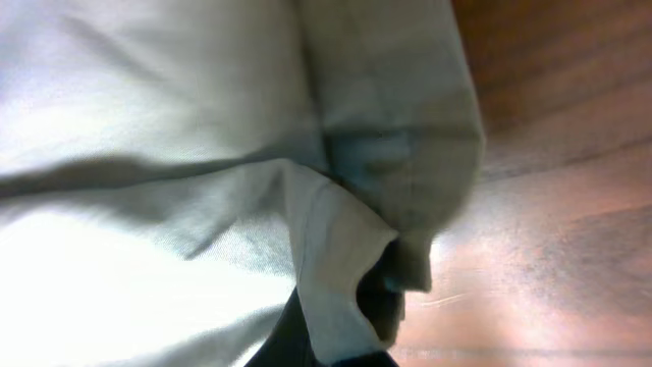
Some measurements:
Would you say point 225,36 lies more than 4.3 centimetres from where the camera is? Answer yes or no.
Yes.

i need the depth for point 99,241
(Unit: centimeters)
Around 11.8 centimetres.

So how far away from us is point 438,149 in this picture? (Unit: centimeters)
Around 8.3 centimetres.

